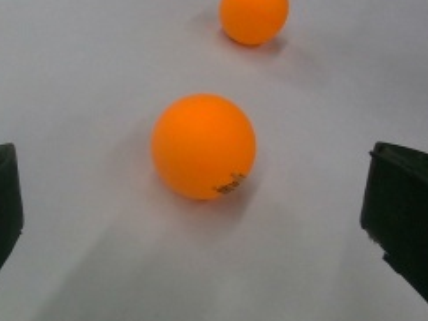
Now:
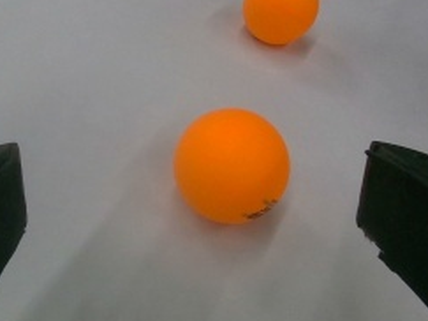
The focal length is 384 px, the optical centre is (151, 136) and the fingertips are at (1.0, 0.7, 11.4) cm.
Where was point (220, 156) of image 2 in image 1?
[192, 134]
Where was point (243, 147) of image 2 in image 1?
[214, 127]
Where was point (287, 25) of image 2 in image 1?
[260, 26]
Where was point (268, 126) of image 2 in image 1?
[236, 109]
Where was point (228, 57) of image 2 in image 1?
[205, 56]
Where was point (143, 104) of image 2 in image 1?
[126, 99]
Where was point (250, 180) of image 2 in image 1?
[219, 156]
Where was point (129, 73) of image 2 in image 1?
[113, 71]
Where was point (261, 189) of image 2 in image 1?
[230, 165]
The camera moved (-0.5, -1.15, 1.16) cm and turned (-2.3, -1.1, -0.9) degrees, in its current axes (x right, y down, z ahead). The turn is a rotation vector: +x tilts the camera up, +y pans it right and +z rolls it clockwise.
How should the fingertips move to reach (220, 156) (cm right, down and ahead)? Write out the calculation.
Match in image 1: (192, 134)
Lens distortion: small
Corrected for the turn = (192, 134) rotated by (2.3, 1.1, 0.9) degrees = (200, 119)
Parallax in y = 119 − 156 = -37 px
Pixels from centre = 119 − 136 = -17 px
Depth = (focal length × move down − pixels from centre × move ahead) / parallax = (384 × (-1.15) − (-17) × 1.16) / (-37) = (-441.6 − (-19.72)) / (-37) = -421.88 / (-37) = 11.4 cm
Right of the camera = (x − centre x) × depth / focal length = (220 − 151) × 11.4 / 384 = 2.0 cm
Down from the camera = (y − centre y) × depth / focal length = (156 − 136) × 11.4 / 384 = 0.6 cm
Offset = (right, down, depth) − fingertips = (2.0, 0.6, 11.4) − (1.0, 0.7, 11.4) = (1.0, -0.1, 0.0) cm
Is that point where the fingertips would close? yes
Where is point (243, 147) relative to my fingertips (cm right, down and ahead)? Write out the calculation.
Match in image 1: (214, 127)
Lens distortion: small
Corrected for the turn = (214, 127) rotated by (2.3, 1.1, 0.9) degrees = (222, 113)
Parallax in y = 113 − 147 = -34 px
Pixels from centre = 113 − 136 = -23 px
Depth = (focal length × move down − pixels from centre × move ahead) / parallax = (384 × (-1.15) − (-23) × 1.16) / (-34) = (-441.6 − (-26.68)) / (-34) = -414.92 / (-34) = 12.2 cm
Right of the camera = (x − centre x) × depth / focal length = (243 − 151) × 12.2 / 384 = 2.9 cm
Down from the camera = (y − centre y) × depth / focal length = (147 − 136) × 12.2 / 384 = 0.3 cm
Offset = (right, down, depth) − fingertips = (2.9, 0.3, 12.2) − (1.0, 0.7, 11.4) = (1.9, -0.4, 0.8) cm
Is that point where the fingertips would close? maybe
